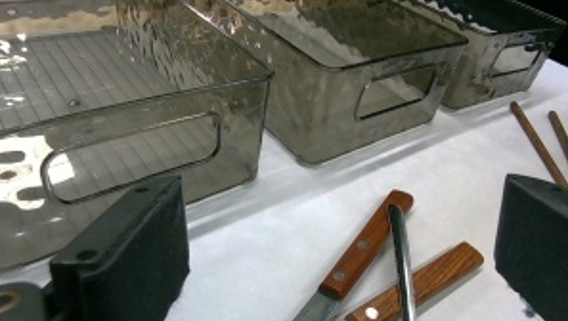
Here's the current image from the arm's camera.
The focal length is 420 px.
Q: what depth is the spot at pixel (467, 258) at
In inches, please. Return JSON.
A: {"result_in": 8.9}
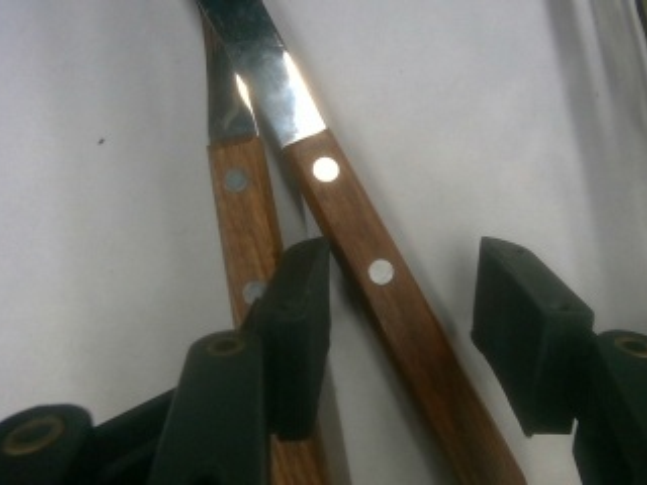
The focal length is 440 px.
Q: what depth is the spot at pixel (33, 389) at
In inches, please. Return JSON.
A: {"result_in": 4.7}
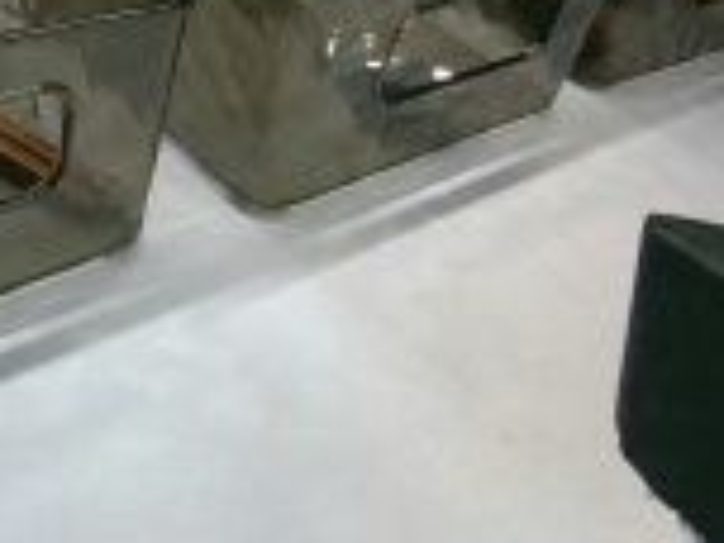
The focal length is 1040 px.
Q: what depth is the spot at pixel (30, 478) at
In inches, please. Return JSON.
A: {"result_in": 8.4}
